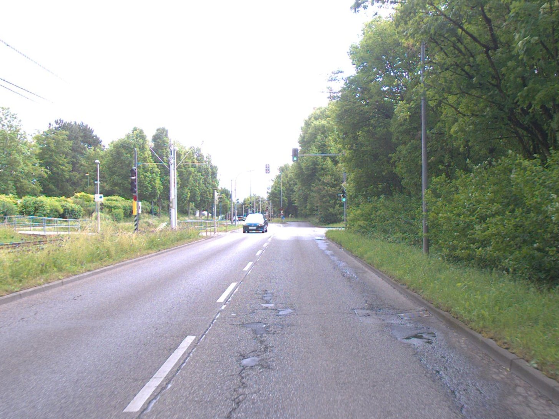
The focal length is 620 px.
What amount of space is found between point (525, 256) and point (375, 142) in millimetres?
20777

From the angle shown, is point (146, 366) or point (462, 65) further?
point (462, 65)

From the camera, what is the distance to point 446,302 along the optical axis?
9.43 m

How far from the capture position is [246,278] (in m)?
14.9

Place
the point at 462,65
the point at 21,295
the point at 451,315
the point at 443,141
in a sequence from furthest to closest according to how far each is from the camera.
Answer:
the point at 443,141 → the point at 462,65 → the point at 21,295 → the point at 451,315

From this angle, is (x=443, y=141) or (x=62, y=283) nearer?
(x=62, y=283)

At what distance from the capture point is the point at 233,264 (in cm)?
1936

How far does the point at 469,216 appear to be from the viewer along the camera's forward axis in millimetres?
14032

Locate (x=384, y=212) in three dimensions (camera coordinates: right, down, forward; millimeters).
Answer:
(4802, 108, 28174)

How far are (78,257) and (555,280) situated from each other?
37.5 feet

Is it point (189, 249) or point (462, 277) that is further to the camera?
point (189, 249)

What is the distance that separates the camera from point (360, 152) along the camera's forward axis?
30840mm

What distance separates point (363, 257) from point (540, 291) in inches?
424

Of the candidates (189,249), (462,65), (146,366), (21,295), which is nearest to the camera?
(146,366)

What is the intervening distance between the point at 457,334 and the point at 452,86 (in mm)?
7494

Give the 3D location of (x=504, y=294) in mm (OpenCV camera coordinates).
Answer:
(3231, 1162, 8786)

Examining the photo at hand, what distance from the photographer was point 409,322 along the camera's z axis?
8.99m

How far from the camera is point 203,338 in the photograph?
776 cm

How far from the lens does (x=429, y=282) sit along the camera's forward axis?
11322mm

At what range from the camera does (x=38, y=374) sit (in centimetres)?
612

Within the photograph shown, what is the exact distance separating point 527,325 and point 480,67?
7419 millimetres

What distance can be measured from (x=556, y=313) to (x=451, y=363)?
1658mm

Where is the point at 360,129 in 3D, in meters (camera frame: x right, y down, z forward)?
(3.89, -3.63, 29.64)
